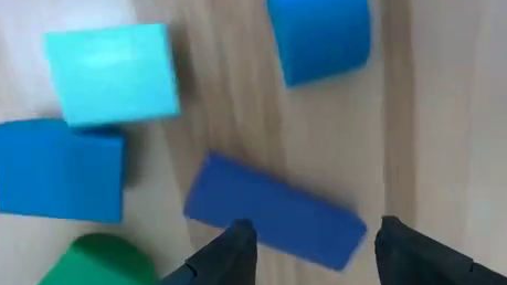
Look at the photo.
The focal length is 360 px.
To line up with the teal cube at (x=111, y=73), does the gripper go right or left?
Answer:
left
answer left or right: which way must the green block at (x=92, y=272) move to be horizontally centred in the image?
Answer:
right
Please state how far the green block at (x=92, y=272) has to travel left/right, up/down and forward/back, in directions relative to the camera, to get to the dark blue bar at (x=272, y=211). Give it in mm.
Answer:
right 66 millimetres, up 21 millimetres, forward 17 millimetres
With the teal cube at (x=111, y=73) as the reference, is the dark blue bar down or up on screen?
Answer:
down
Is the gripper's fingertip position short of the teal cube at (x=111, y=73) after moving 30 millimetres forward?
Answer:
no
